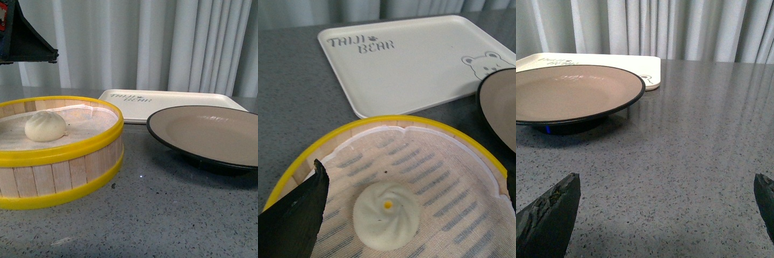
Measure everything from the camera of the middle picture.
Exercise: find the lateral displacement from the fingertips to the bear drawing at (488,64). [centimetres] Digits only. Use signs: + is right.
+18.4
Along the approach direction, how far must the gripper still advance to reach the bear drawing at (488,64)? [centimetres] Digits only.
37.8
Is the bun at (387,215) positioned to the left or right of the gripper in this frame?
left
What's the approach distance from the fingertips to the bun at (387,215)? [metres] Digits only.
0.039
